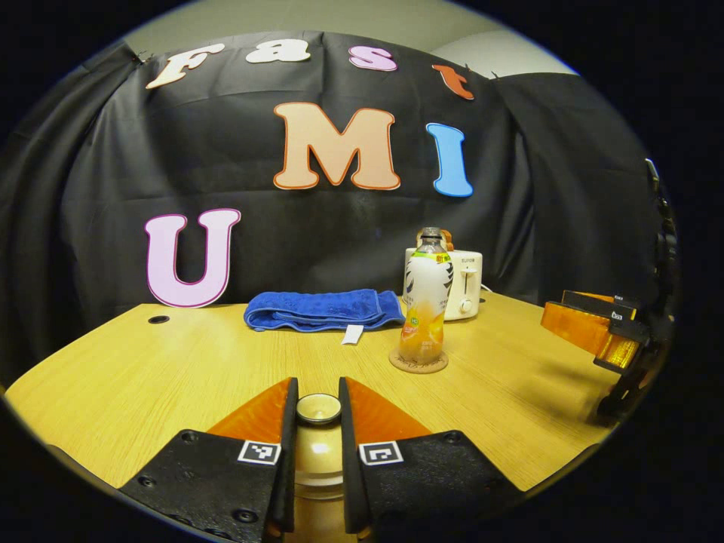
Q: Distance of pixel (144,292) relative to pixel (473,322) in mm?
A: 837 mm.
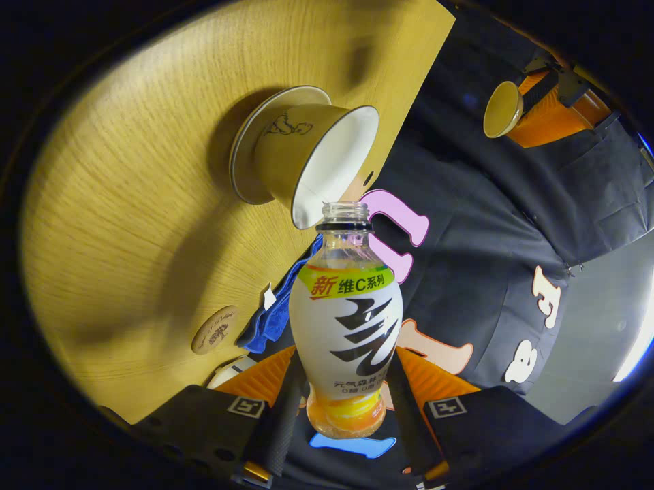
Q: Distance of pixel (429,336) relative to pixel (419,335) in mm?
A: 37 mm.
